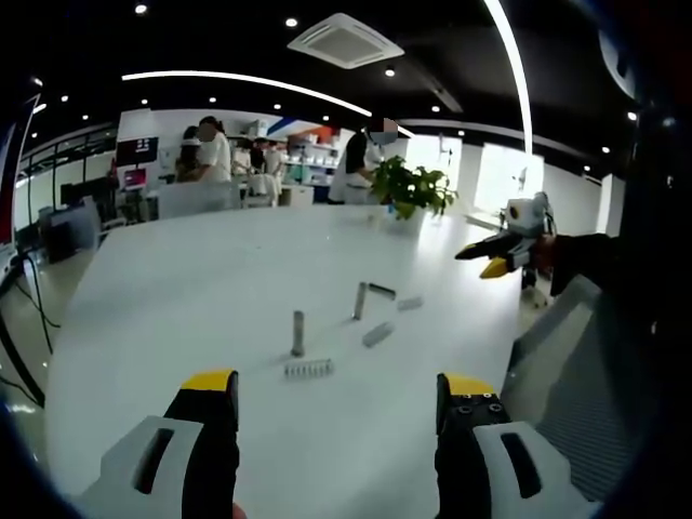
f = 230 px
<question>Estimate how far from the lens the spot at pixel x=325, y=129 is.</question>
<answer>roughly 4740 mm</answer>
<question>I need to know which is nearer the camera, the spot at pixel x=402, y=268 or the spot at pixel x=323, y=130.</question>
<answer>the spot at pixel x=402, y=268</answer>
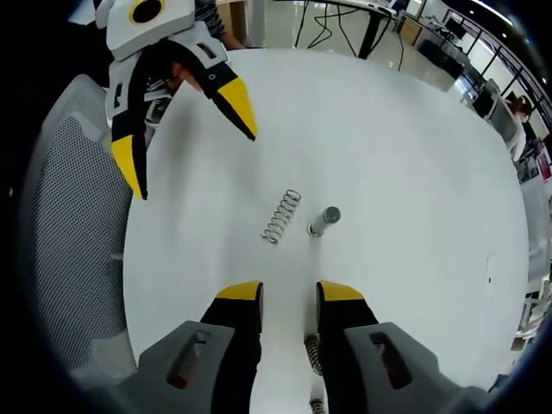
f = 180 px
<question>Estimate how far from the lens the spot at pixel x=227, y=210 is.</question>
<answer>roughly 176 mm</answer>
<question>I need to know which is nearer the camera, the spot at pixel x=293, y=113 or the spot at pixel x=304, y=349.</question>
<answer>the spot at pixel x=304, y=349</answer>
